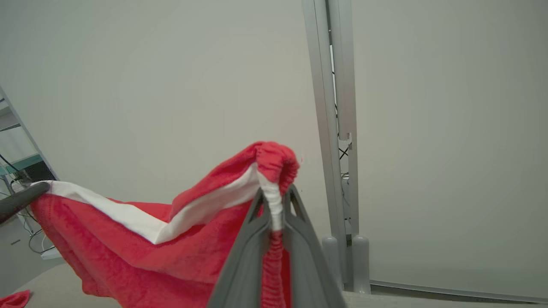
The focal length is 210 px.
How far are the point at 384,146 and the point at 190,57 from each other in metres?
0.40

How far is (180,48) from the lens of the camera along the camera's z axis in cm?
39.4

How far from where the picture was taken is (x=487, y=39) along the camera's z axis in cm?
26.7

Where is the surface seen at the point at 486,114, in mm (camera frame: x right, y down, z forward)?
(320, -84, 303)

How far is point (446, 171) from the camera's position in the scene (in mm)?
349

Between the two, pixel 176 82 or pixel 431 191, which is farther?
pixel 176 82

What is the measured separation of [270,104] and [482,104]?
0.33m

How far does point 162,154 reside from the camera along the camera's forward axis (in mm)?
541

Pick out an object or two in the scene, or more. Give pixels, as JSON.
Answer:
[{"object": "bunched hem", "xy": [276, 162]}]

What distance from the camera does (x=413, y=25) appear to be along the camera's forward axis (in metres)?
0.29

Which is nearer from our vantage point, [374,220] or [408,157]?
[408,157]

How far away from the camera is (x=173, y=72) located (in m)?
0.42

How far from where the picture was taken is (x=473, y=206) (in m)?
0.35

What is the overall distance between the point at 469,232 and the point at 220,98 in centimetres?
53.9

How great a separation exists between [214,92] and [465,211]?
51.5 centimetres

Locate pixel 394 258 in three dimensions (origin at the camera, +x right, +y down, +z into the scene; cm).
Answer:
(28.1, 20.5, 48.5)

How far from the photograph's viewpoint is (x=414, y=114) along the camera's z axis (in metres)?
0.34

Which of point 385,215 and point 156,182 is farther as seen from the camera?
point 156,182
